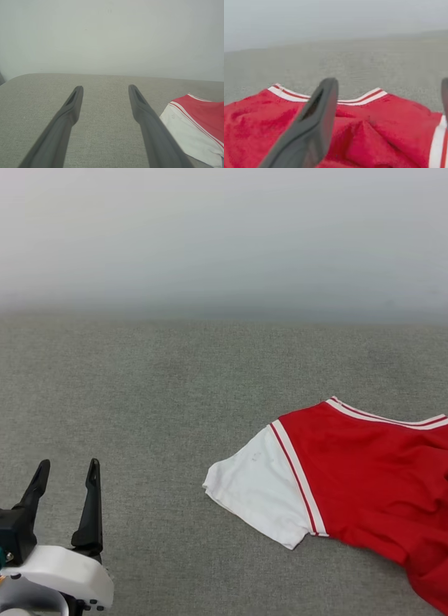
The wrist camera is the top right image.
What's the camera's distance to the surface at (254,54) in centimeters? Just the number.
51.0
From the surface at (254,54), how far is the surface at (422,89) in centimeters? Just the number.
32.7
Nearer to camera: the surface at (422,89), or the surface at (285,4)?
surface at (422,89)
